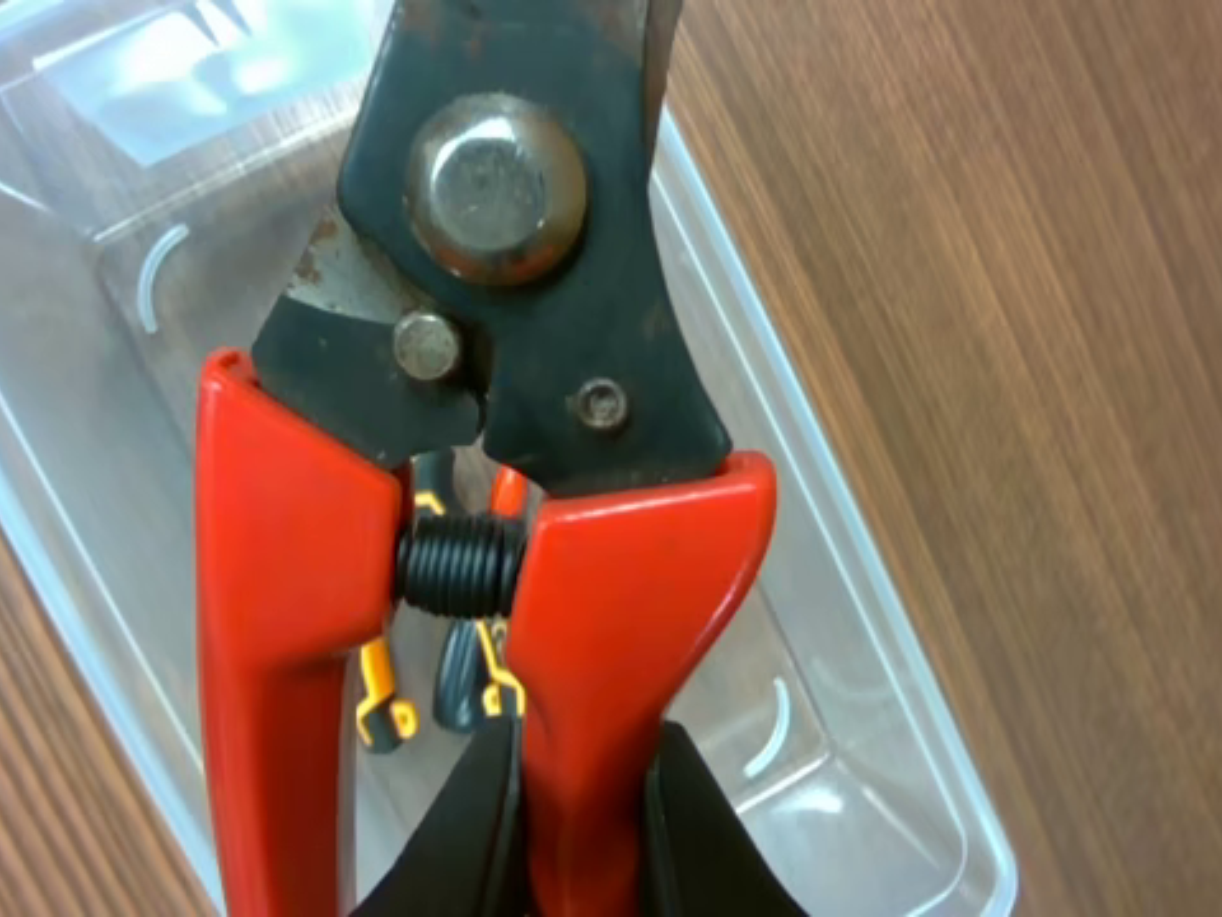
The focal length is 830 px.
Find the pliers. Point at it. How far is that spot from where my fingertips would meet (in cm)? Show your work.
Where the fingertips would meet: pixel (584, 759), depth: about 9.5 cm
Pliers: pixel (528, 360), depth: about 6.8 cm
Ahead = object depth - fingertip depth = 6.8 - 9.5 = -2.7 cm
Right of the fingertips: about -0.5 cm
Down from the fingertips: about -4.3 cm
Total distance = sqrt(ahead^2 + right^2 + down^2) = sqrt((-2.7)^2 + (-0.5)^2 + (-4.3)^2) = 5.1 cm
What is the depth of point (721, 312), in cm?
22.0
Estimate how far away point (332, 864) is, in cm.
8.4
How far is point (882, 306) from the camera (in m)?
0.310
